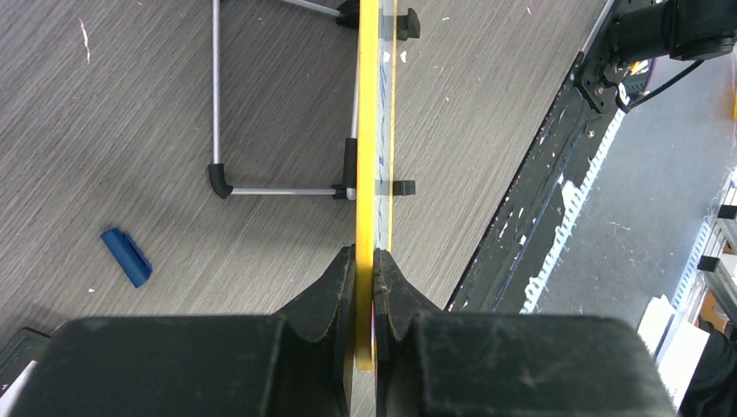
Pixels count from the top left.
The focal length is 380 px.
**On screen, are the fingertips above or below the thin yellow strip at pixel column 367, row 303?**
The fingertips appear above the thin yellow strip at pixel column 367, row 303 in the picture.

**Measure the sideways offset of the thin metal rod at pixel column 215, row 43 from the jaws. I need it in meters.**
0.106 m left.

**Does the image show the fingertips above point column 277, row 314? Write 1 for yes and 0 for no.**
1.

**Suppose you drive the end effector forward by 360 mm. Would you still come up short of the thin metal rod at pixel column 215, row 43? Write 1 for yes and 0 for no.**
0

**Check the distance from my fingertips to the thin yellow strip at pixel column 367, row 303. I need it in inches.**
I'd put it at 2.4 in.

